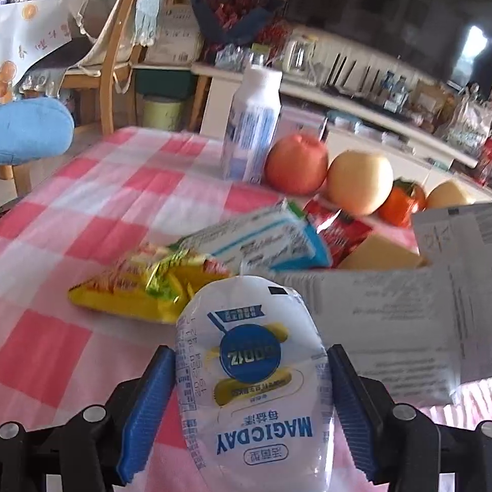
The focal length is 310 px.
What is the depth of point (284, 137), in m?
0.335
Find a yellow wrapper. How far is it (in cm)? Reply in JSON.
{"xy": [145, 286], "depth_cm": 15.5}
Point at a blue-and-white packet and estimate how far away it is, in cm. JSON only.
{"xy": [266, 238], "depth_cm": 20.9}
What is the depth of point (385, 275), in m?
0.185
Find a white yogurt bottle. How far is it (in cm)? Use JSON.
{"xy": [251, 403], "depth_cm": 9.5}
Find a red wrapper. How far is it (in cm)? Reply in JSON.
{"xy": [340, 231], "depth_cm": 26.3}
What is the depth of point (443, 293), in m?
0.178
